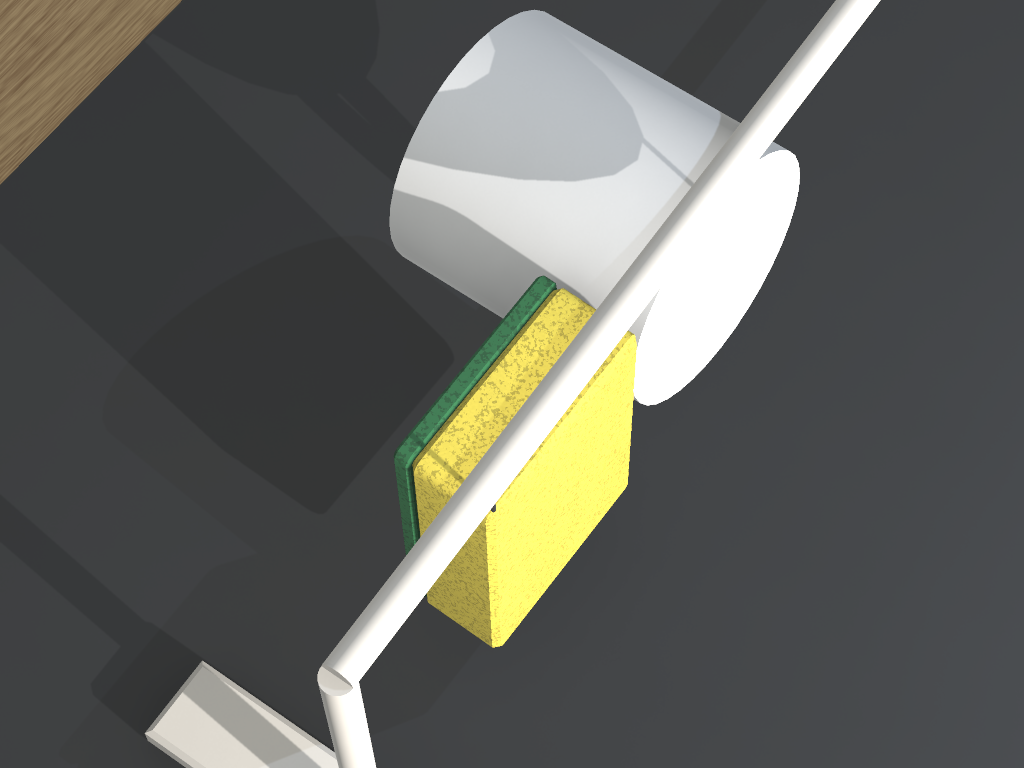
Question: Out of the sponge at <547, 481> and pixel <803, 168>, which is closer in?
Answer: sponge at <547, 481>

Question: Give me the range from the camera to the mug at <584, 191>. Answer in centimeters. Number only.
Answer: 83.9

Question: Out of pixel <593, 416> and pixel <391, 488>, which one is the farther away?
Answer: pixel <391, 488>

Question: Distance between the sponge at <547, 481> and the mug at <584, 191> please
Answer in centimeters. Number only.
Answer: 8.6

